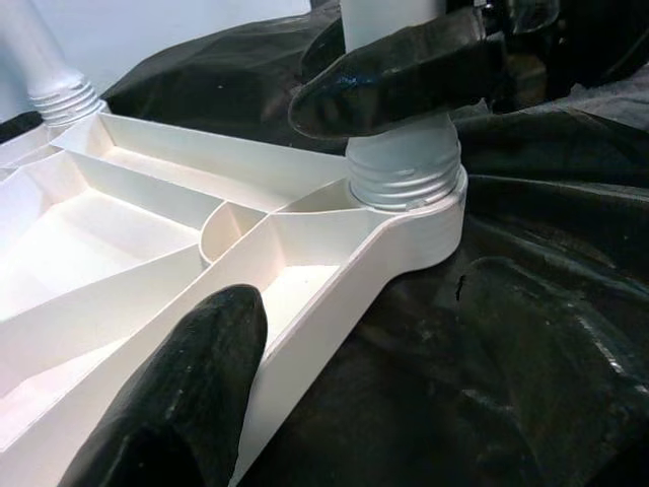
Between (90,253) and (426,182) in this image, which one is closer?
(426,182)

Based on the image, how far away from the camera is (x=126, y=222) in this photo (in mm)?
245

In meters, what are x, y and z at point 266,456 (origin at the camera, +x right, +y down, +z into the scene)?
(-0.021, 0.069, 0.137)

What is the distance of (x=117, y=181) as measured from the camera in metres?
0.26

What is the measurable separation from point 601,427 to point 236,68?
0.40 metres

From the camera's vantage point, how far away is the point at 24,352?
170 mm

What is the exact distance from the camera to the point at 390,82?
13.2 cm

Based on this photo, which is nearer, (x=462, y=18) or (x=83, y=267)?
(x=462, y=18)

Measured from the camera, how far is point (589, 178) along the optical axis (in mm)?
204

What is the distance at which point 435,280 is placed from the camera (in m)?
0.18

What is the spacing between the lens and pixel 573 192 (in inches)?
7.88

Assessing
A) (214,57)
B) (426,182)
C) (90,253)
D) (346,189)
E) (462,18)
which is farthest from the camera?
(214,57)

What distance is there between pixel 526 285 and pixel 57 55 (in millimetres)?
359

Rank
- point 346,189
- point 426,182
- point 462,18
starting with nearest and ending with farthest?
1. point 462,18
2. point 426,182
3. point 346,189

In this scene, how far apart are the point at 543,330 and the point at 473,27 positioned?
0.316 ft

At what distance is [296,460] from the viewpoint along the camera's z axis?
13.4 centimetres

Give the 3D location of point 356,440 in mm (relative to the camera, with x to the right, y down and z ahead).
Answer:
(8, 64, 135)

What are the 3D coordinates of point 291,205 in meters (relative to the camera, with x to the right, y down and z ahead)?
(-0.018, -0.018, 0.195)

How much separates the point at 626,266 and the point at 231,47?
0.41m

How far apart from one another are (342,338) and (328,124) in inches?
3.15

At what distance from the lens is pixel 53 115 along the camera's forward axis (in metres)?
0.31

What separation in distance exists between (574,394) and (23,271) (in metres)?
0.26

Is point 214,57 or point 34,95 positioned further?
point 214,57
